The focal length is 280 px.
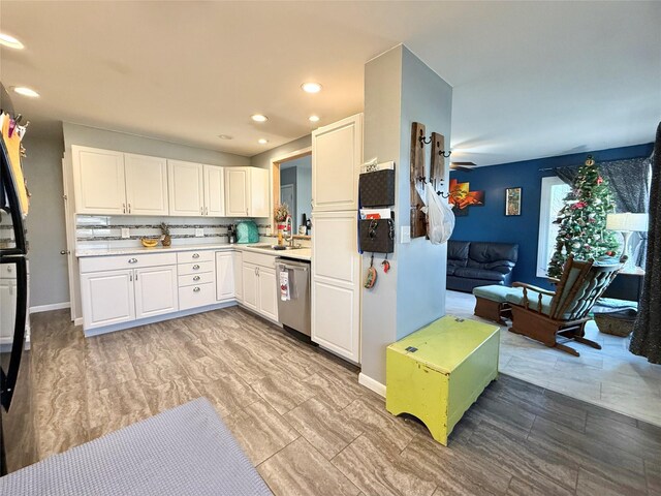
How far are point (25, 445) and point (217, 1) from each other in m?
2.09

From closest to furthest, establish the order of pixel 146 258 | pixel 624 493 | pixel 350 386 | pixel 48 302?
pixel 624 493, pixel 350 386, pixel 146 258, pixel 48 302

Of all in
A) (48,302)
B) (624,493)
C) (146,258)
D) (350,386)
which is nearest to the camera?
(624,493)

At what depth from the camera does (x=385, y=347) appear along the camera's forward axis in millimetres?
2025

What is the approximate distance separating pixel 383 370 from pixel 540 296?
2044mm

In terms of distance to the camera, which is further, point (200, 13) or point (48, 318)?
point (48, 318)

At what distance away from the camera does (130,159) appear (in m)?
3.42

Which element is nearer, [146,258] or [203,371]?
[203,371]

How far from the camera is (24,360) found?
1.02 meters

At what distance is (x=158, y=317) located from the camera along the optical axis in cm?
355

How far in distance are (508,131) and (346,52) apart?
262 centimetres

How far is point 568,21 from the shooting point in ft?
5.27

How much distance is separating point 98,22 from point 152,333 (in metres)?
2.85

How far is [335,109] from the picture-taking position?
9.43 ft

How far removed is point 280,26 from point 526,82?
1970mm

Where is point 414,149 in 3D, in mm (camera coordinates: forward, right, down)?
(1967, 584, -684)

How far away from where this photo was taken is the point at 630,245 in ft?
13.4

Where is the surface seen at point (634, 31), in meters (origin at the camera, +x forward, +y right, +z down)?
(1.69, 1.81, -1.29)

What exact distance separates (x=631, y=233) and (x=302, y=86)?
15.7ft

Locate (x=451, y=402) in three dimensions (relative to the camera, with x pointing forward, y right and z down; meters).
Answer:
(1.62, 0.69, 0.88)

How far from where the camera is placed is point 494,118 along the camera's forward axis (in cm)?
306

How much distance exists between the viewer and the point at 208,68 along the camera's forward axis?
2.11 m

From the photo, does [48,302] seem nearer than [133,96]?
No
